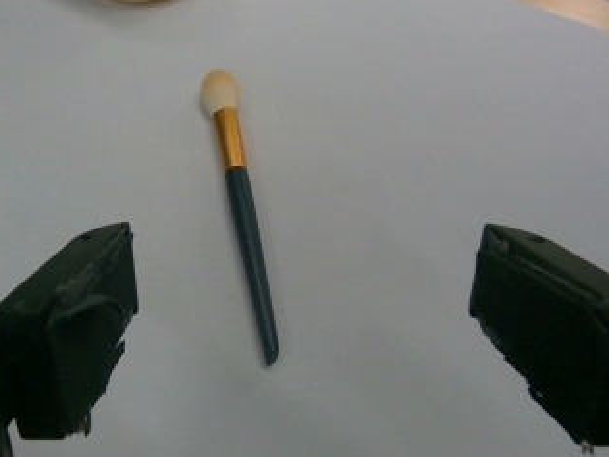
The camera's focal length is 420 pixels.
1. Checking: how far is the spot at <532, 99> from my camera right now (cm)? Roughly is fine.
30 centimeters.
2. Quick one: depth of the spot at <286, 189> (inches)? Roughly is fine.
9 inches.
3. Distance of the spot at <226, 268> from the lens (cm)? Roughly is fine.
21 centimeters.
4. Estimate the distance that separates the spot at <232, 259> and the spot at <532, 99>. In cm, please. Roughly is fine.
23 centimeters.
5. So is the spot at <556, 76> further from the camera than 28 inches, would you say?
Nope.
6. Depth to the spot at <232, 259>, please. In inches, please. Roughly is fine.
8 inches.
